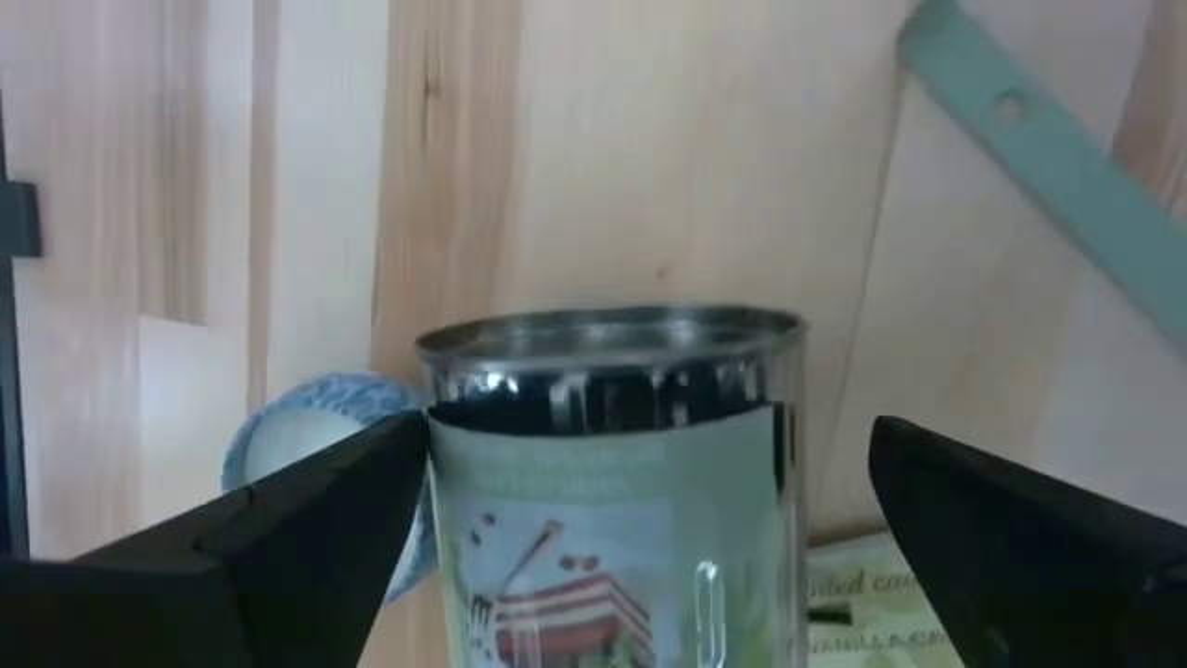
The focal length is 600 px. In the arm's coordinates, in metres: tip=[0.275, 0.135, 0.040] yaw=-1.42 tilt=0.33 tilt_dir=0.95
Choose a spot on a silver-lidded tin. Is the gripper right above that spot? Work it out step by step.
Silver-lidded tin: pixel (566, 377)
Going straight down, the gripper lands at: (650, 438)
Gap right in the picture ~ -0.009 m
Gap up in the picture ~ 0.015 m
Picture right, in the arm's axes = (cos(yaw), sin(yaw)) = (cos(-1.42), sin(-1.42)) = (0.150, -0.989)
Picture up, in the arm's axes = (-sin(yaw), cos(yaw)) = (0.989, 0.150)
Move = gap right * picture right + gap up * picture up = -0.009 * (0.150, -0.989) + 0.015 * (0.989, 0.150) = (0.013, 0.011) m
New position = tip + move = (0.275, 0.135) + (0.013, 0.011) = (0.288, 0.146) m
Length of the move = sqrt(0.013**2 + 0.011**2) = 0.017 m
Lined up (within 0.02 m)? 0.017 < 0.02, so yes
